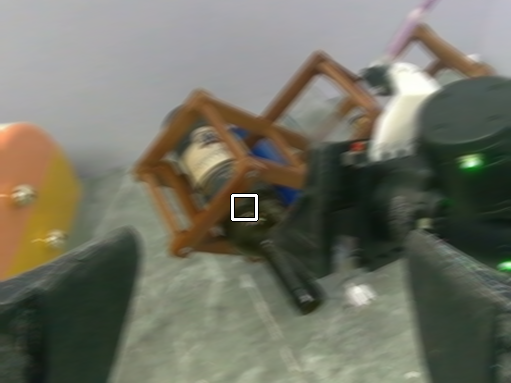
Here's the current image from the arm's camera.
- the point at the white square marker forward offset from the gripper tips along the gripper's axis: 19.6 cm
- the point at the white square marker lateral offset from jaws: left by 4.2 cm
